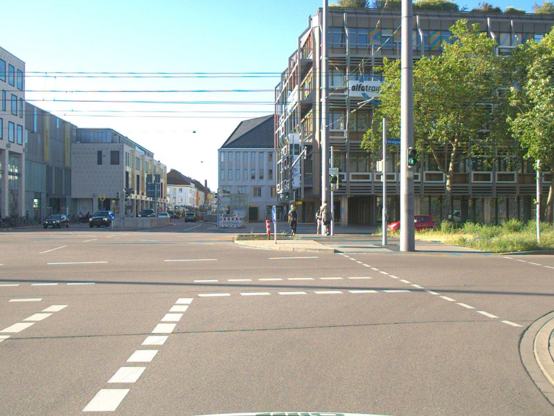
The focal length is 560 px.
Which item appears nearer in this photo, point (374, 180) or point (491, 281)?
point (491, 281)

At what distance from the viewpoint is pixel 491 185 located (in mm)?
57203

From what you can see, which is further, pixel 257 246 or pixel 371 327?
pixel 257 246

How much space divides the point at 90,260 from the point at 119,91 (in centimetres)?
1272

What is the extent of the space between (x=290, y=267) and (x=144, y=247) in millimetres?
7505

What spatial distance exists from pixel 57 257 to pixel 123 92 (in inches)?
468

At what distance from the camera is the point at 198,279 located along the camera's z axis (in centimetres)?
1161

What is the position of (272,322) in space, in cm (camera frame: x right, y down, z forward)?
(-6, 147, 755)

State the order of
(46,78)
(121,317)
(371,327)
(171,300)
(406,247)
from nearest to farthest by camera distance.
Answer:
1. (371,327)
2. (121,317)
3. (171,300)
4. (406,247)
5. (46,78)

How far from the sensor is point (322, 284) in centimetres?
1106

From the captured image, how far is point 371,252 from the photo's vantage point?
57.9ft

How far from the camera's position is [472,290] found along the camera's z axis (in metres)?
10.6

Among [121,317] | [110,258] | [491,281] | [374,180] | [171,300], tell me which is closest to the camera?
[121,317]

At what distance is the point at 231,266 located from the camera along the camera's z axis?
45.7ft

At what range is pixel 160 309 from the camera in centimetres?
830

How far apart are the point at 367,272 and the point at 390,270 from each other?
0.61m

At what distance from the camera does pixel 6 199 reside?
7030 cm

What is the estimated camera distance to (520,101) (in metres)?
20.4

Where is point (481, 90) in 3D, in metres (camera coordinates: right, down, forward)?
(18.51, -10.15, 50.81)

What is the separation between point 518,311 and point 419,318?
6.34 ft

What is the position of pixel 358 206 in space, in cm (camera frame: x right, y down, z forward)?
(959, -13, 6584)

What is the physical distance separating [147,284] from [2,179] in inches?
2659

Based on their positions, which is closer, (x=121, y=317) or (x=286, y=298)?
(x=121, y=317)
